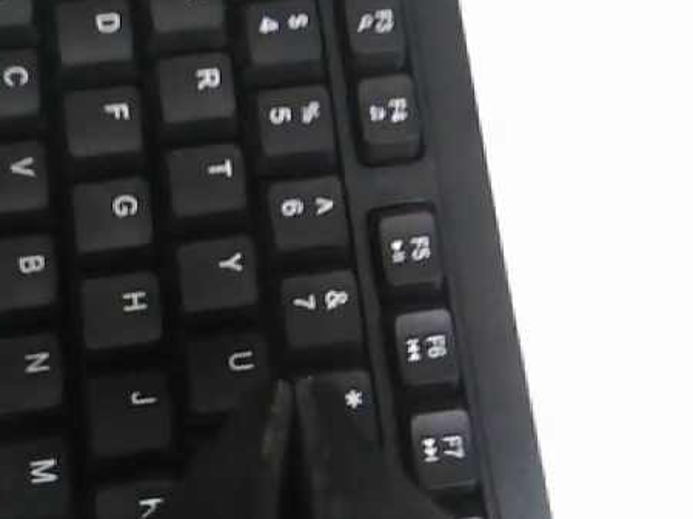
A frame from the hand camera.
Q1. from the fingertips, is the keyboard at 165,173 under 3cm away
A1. No.

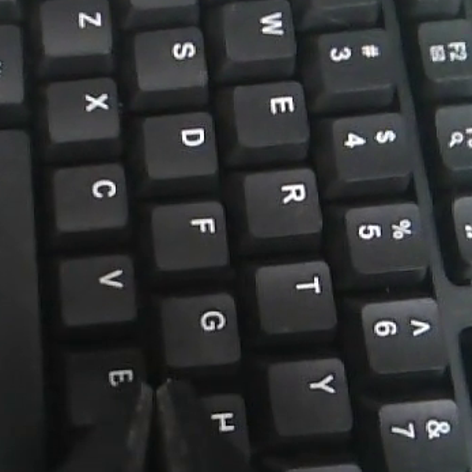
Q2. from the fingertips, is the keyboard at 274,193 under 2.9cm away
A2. No.

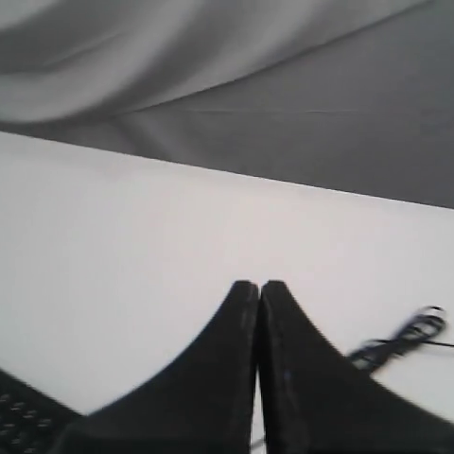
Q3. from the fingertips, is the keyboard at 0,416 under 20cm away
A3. No.

